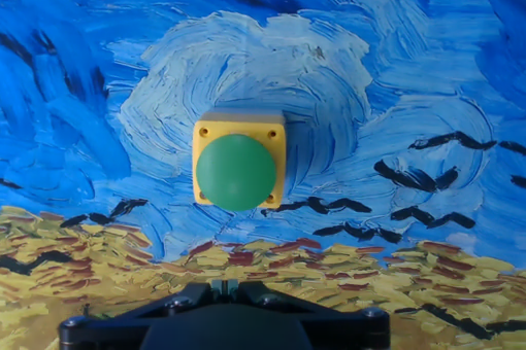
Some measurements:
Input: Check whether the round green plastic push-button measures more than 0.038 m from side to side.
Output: Yes
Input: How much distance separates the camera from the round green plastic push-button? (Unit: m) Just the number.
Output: 0.342
